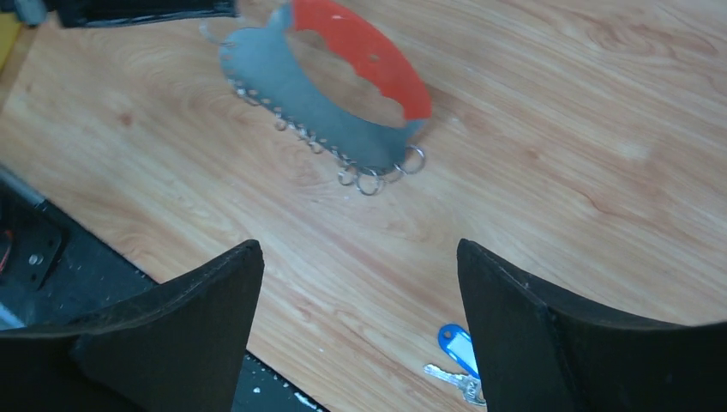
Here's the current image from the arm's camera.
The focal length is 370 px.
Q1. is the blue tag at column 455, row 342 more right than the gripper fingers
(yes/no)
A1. yes

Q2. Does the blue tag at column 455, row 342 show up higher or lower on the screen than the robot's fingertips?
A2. The blue tag at column 455, row 342 is lower in the image.

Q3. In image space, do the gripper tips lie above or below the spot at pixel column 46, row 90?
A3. The gripper tips appear below the spot at pixel column 46, row 90 in the picture.

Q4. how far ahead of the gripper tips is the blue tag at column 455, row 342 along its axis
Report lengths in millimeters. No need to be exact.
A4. Close to 16 mm.

